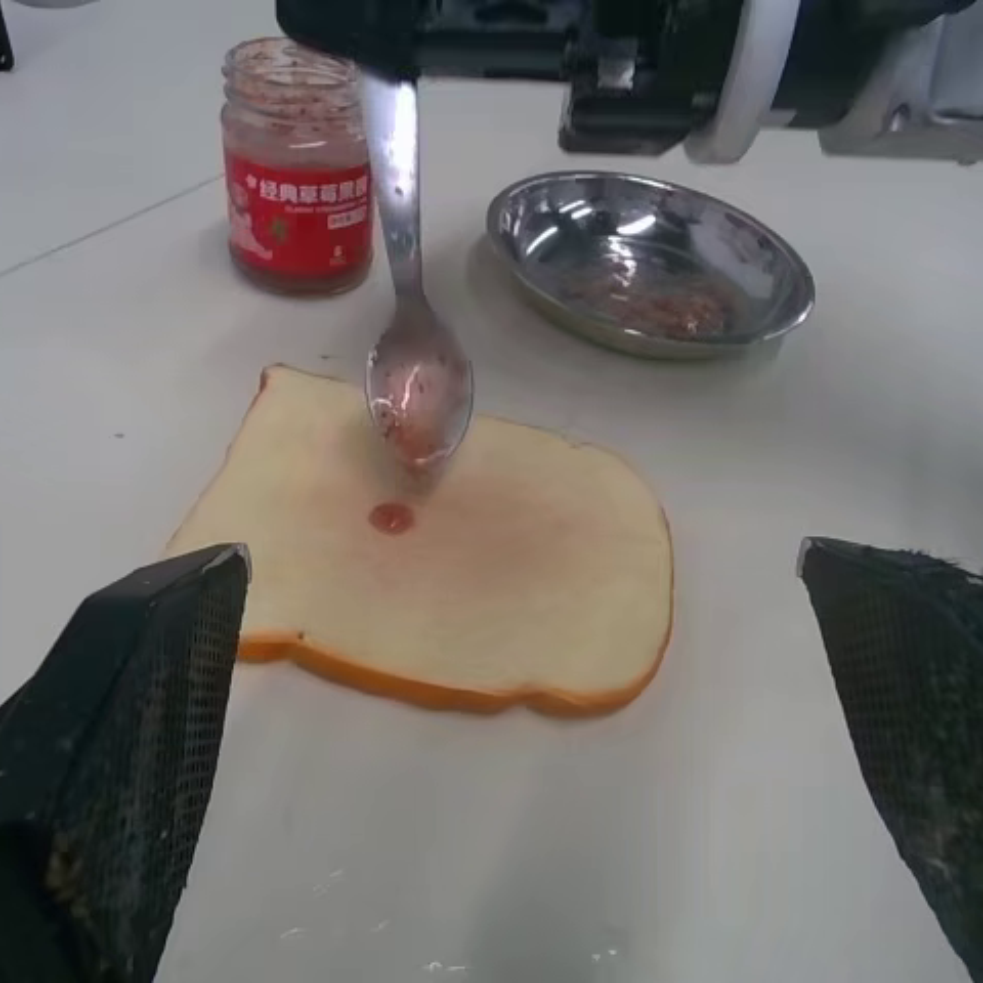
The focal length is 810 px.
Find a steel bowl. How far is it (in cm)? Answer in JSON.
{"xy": [650, 257], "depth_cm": 36.3}
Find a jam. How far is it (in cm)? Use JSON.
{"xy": [295, 171], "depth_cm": 27.9}
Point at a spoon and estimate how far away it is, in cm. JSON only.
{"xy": [414, 306], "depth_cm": 21.4}
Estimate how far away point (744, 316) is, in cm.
33.1
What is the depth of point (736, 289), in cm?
34.6
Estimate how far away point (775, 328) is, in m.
0.308
